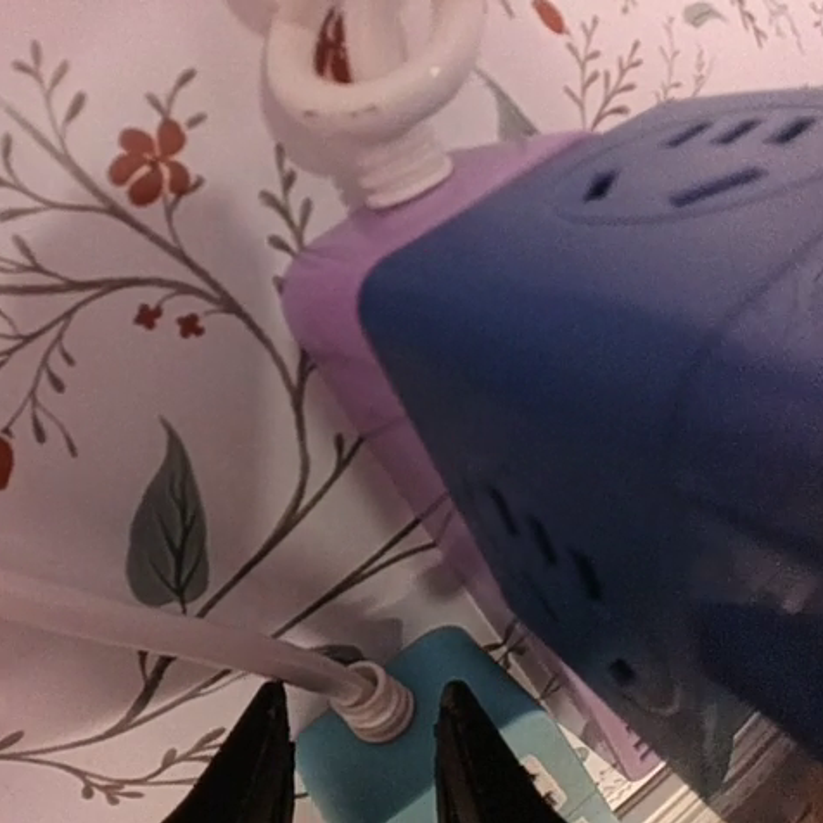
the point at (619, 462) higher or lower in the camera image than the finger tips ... higher
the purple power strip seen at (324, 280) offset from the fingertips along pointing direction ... 1.6cm
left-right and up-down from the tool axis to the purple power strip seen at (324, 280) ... left 0.6cm, up 6.9cm
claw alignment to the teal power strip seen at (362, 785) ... left 0.0cm, down 2.2cm
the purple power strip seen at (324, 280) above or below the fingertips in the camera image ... above
